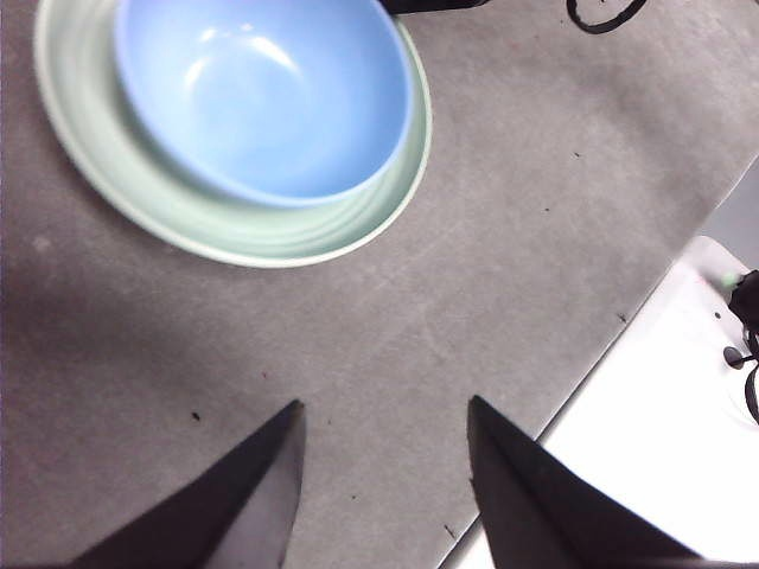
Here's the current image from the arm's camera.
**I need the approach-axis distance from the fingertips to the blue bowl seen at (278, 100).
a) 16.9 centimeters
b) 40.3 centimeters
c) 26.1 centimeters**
c) 26.1 centimeters

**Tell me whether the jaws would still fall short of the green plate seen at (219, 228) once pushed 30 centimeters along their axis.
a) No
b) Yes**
a) No

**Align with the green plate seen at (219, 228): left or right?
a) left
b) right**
a) left

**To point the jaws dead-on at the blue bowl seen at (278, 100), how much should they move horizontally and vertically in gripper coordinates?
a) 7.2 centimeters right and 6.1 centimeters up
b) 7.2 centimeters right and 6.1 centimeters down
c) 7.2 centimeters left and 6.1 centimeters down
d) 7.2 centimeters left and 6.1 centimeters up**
d) 7.2 centimeters left and 6.1 centimeters up

